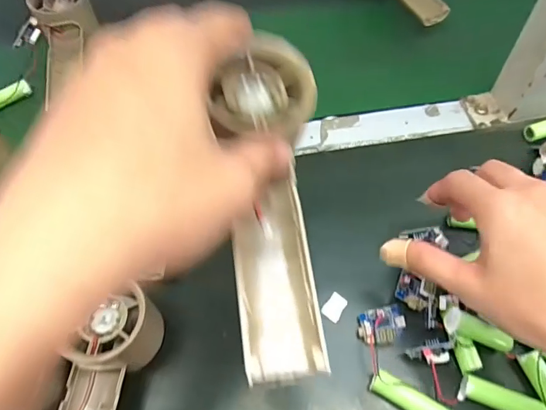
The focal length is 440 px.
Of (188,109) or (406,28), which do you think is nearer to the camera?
(188,109)

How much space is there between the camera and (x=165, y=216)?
0.424 feet

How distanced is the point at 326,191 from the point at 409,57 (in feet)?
0.689

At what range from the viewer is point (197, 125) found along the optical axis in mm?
141

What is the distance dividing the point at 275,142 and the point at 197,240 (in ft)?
0.252

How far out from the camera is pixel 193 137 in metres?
0.138

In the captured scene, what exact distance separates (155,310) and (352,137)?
0.744ft

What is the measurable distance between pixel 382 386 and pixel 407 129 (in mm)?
230

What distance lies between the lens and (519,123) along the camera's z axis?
1.283 feet

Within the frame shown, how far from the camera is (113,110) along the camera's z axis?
0.429ft

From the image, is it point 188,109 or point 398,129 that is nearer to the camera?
point 188,109

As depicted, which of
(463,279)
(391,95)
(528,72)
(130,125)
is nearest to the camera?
(130,125)

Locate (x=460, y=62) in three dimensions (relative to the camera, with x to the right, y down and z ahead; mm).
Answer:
(205, -155, 477)

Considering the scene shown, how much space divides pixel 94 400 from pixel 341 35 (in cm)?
42.8

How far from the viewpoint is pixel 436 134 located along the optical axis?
0.398m

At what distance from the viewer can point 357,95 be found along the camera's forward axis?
1.603ft

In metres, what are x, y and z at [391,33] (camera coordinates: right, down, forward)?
(0.134, -0.195, 0.497)

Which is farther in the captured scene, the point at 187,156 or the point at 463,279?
the point at 463,279

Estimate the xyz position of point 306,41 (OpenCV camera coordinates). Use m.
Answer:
(0.037, -0.182, 0.485)

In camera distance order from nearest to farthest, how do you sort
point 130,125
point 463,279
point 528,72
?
point 130,125 < point 463,279 < point 528,72

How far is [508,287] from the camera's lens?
217 millimetres

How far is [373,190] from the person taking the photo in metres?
0.395

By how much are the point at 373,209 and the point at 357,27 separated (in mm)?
232
